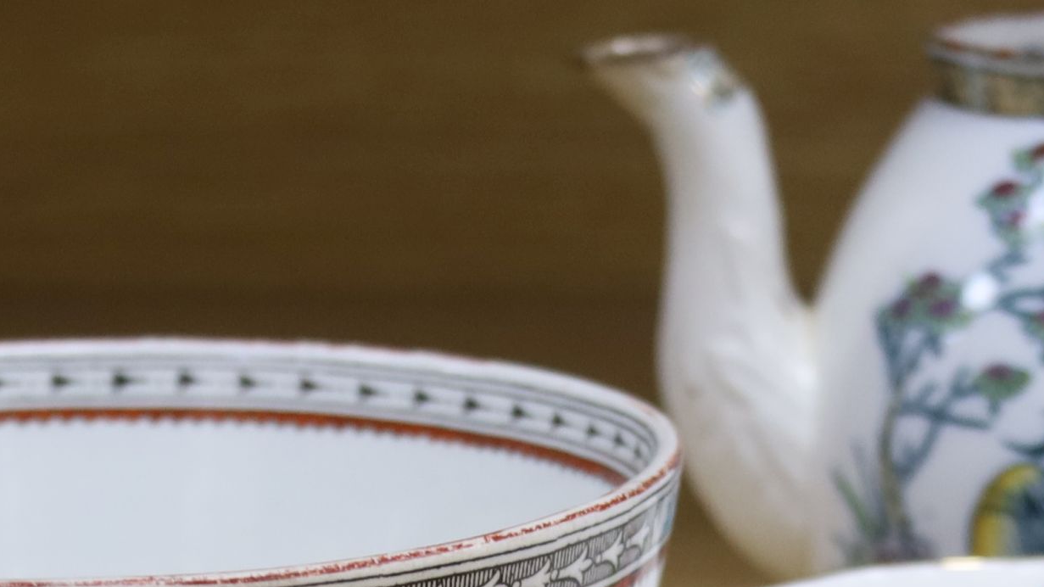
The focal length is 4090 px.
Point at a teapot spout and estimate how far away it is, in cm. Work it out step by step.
Position in the image: (725, 296)
Endpoints: (674, 36), (781, 576)
Apparent size = √((781 - 674)² + (576 - 36)²) = 550 px
Real size ≈ 8.6 cm
Distance from the camera = focal length · real size / apparent size = 4090 · 8.6 / 550 = 64.0 cm
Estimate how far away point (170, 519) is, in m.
0.58
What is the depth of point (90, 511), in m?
0.58
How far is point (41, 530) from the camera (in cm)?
58.1
